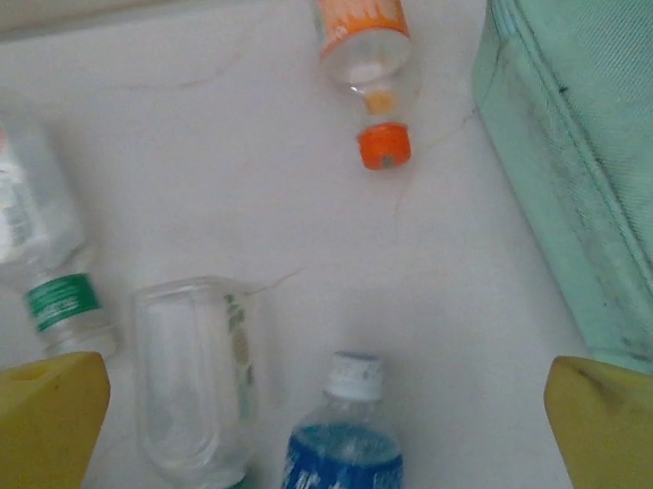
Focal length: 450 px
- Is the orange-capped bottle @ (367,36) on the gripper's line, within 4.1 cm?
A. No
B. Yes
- A.
